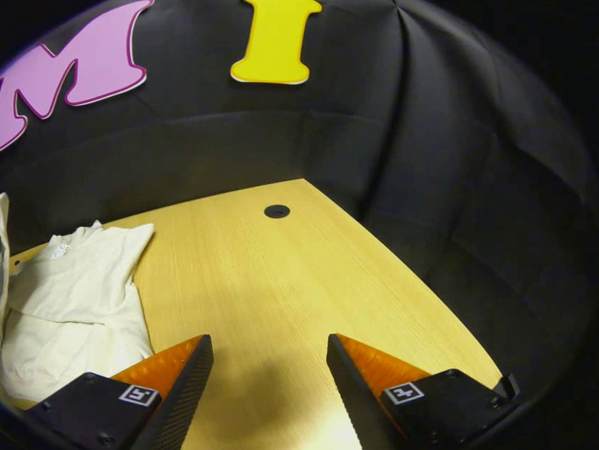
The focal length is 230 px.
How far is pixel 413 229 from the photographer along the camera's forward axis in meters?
0.614

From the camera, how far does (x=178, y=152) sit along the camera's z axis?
1.310ft

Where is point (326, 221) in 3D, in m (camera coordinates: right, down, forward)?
(0.054, -0.008, 0.451)

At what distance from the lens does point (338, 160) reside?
61.9cm

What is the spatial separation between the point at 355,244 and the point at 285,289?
0.160 meters

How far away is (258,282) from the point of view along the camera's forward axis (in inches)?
12.27

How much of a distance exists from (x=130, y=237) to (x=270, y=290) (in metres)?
0.300

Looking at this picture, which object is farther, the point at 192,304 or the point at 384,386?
the point at 192,304

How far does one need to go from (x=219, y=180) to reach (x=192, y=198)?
84 mm

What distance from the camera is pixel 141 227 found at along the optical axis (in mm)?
377

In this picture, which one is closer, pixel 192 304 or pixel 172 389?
pixel 172 389

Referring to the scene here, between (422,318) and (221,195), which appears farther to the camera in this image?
(221,195)

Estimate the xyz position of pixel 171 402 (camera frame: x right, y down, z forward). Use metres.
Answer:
(-0.048, 0.080, 0.053)

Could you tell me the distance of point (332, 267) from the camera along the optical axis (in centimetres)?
34.3

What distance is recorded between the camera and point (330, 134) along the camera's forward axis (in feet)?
1.779

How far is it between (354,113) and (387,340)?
55.8 centimetres

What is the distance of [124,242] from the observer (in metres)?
0.343

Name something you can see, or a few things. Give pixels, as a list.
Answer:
- crumpled white cloth garment [74,299]
